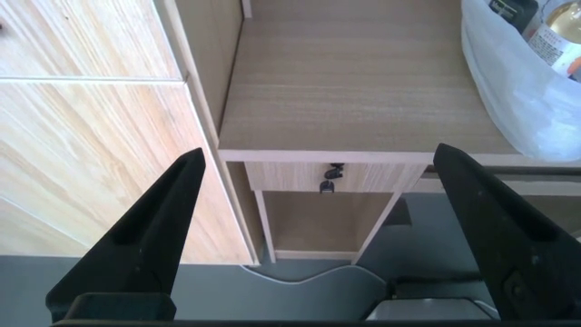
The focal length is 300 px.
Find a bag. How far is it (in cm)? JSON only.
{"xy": [531, 98], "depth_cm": 37.0}
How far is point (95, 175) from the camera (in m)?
0.514
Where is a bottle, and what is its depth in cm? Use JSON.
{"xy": [556, 40], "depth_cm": 37.7}
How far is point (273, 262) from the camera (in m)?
1.024
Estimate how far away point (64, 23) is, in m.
0.281
